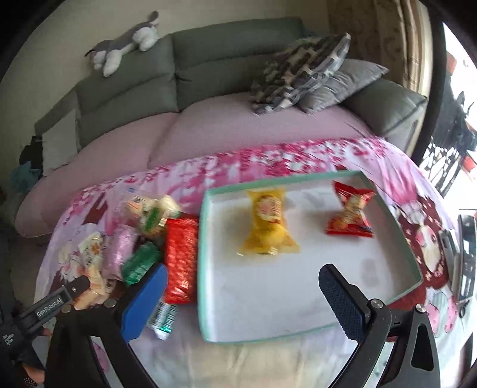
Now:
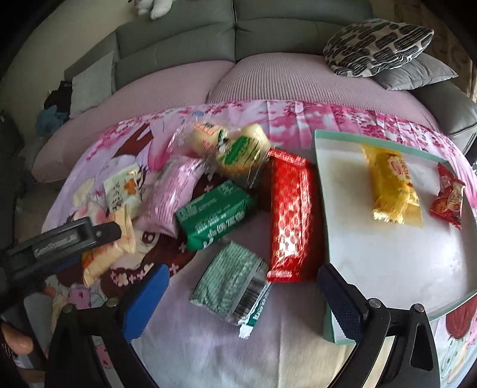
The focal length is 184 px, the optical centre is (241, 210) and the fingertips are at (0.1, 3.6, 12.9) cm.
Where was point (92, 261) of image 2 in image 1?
[78, 301]
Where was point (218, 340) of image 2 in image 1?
[152, 343]
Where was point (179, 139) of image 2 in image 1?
[120, 212]
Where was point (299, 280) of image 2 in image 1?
[190, 303]
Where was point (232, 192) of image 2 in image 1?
[149, 250]
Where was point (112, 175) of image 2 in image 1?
[83, 240]
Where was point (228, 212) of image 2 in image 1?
[145, 264]
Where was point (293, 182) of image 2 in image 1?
[180, 239]
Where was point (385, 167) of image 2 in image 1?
[255, 210]
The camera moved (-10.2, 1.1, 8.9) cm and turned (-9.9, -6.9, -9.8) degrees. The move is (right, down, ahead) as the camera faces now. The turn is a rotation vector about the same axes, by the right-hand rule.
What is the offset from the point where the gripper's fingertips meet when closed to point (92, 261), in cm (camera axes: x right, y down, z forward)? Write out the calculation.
Match in image 1: (78, 301)
Lens distortion: too large to triangulate
Estimated depth ≈ 15.0 cm
Right of the camera ≈ -16.8 cm
Down from the camera ≈ 5.7 cm
From the fingertips = (right, down, depth) − fingertips = (-16.8, 5.7, 15.0) − (0.1, 3.6, 12.9) = (-16.9, 2.1, 2.1) cm
If I closed now, would that point be between the fingertips? no
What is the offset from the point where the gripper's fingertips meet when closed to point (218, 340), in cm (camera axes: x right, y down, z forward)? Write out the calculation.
Match in image 1: (152, 343)
Lens distortion: too large to triangulate
Estimated depth ≈ 12.9 cm
Right of the camera ≈ -2.0 cm
Down from the camera ≈ 11.2 cm
From the fingertips = (right, down, depth) − fingertips = (-2.0, 11.2, 12.9) − (0.1, 3.6, 12.9) = (-2.1, 7.6, 0.0) cm
If I closed now, would that point be between the fingertips? no
